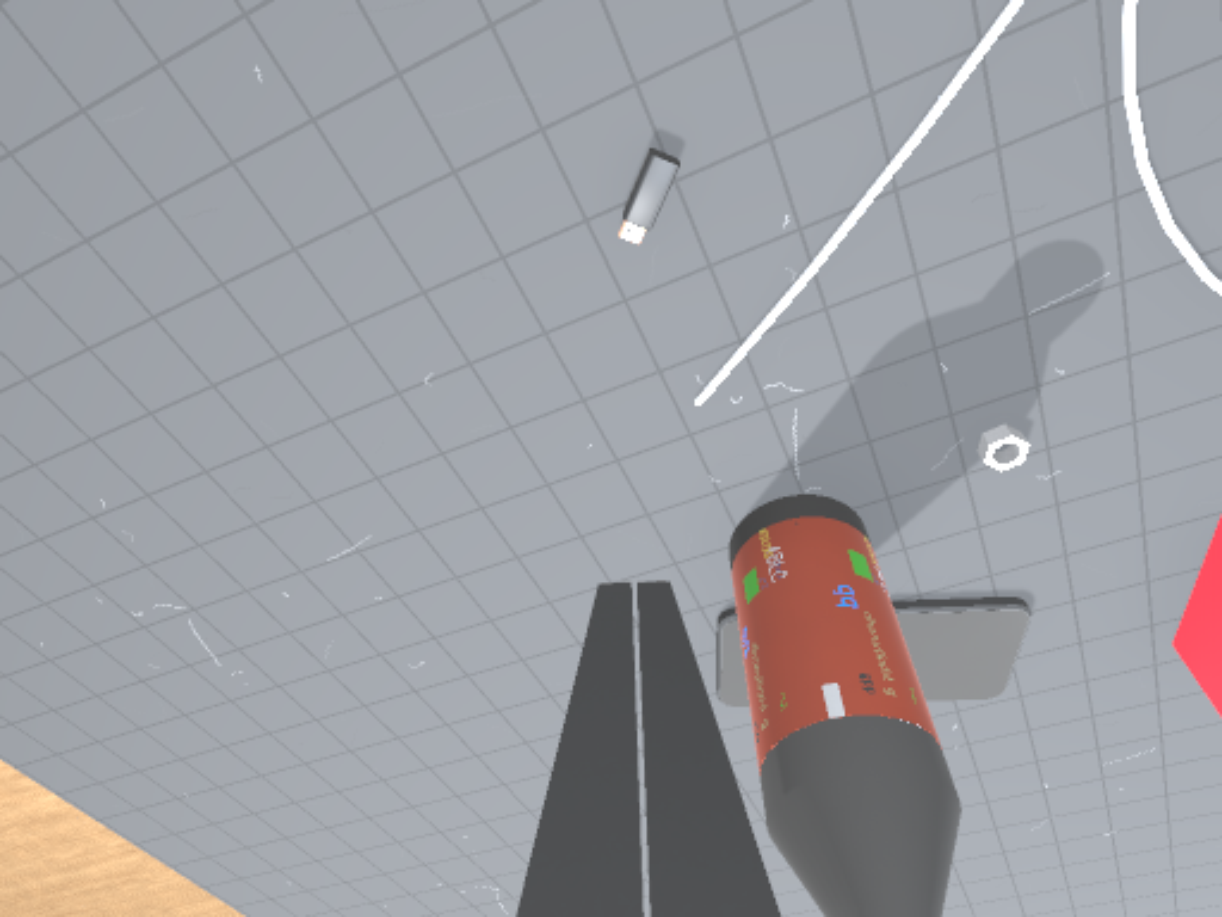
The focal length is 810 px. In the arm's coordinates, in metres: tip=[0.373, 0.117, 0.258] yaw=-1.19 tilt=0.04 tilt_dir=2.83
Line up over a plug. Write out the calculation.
Plug: pixel (647, 194)
Going straight down, the gripper lands at: (632, 176)
Error right in the picture: about 0.005 m
Error up in the picture: about -0.003 m
Picture right, in the arm's axes = (cos(yaw), sin(yaw)) = (cos(-1.19), sin(-1.19)) = (0.372, -0.928)
Picture up, in the arm's axes = (-sin(yaw), cos(yaw)) = (0.928, 0.372)
Move = error right * picture right + error up * picture up = 0.005 * (0.372, -0.928) + (-0.003) * (0.928, 0.372) = (-0.001, -0.006) m
Target = tip + move = (0.373, 0.117) + (-0.001, -0.006) = (0.372, 0.111) m
Distance to move = sqrt((-0.001)^2 + (-0.006)^2) = 0.006 m
Already lined up (within 0.02 m)? 0.006 < 0.02, so yes
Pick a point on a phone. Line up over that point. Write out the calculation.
Phone: pixel (939, 643)
Going straight down, the gripper lands at: (632, 176)
Error right in the picture: about 0.146 m
Error up in the picture: about -0.234 m
Picture right, in the arm's axes = (cos(yaw), sin(yaw)) = (cos(-1.19), sin(-1.19)) = (0.372, -0.928)
Picture up, in the arm's axes = (-sin(yaw), cos(yaw)) = (0.928, 0.372)
Move = error right * picture right + error up * picture up = 0.146 * (0.372, -0.928) + (-0.234) * (0.928, 0.372) = (-0.163, -0.223) m
Target = tip + move = (0.373, 0.117) + (-0.163, -0.223) = (0.210, -0.106) m
Distance to move = sqrt((-0.163)^2 + (-0.223)^2) = 0.276 m
Already lined up (within 0.02 m)? 0.276 >= 0.02, so no
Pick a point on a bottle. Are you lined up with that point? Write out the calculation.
Bottle: pixel (838, 715)
Going straight down, the gripper lands at: (632, 176)
Error right in the picture: about 0.063 m
Error up in the picture: about -0.143 m
Picture right, in the arm's axes = (cos(yaw), sin(yaw)) = (cos(-1.19), sin(-1.19)) = (0.372, -0.928)
Picture up, in the arm's axes = (-sin(yaw), cos(yaw)) = (0.928, 0.372)
Move = error right * picture right + error up * picture up = 0.063 * (0.372, -0.928) + (-0.143) * (0.928, 0.372) = (-0.109, -0.112) m
Target = tip + move = (0.373, 0.117) + (-0.109, -0.112) = (0.264, 0.005) m
Distance to move = sqrt((-0.109)^2 + (-0.112)^2) = 0.156 m
Lined up (within 0.02 m)? 0.156 >= 0.02, so no
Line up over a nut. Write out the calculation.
Nut: pixel (1008, 454)
Going straight down, the gripper lands at: (632, 176)
Error right in the picture: about 0.153 m
Error up in the picture: about -0.121 m
Picture right, in the arm's axes = (cos(yaw), sin(yaw)) = (cos(-1.19), sin(-1.19)) = (0.372, -0.928)
Picture up, in the arm's axes = (-sin(yaw), cos(yaw)) = (0.928, 0.372)
Move = error right * picture right + error up * picture up = 0.153 * (0.372, -0.928) + (-0.121) * (0.928, 0.372) = (-0.055, -0.187) m
Target = tip + move = (0.373, 0.117) + (-0.055, -0.187) = (0.318, -0.070) m
Distance to move = sqrt((-0.055)^2 + (-0.187)^2) = 0.195 m
Already lined up (within 0.02 m)? 0.195 >= 0.02, so no
